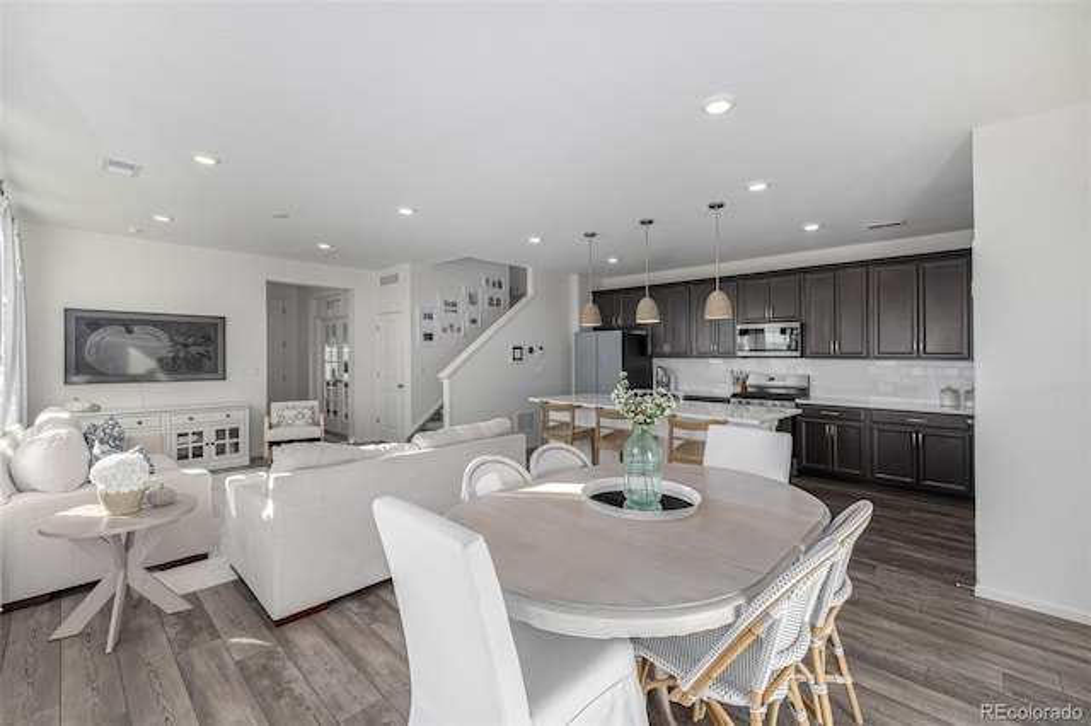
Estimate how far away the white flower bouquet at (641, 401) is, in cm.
200.8
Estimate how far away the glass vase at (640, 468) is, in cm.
191.8
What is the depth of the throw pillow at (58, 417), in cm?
370.9
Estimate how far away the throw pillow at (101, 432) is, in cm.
339.3
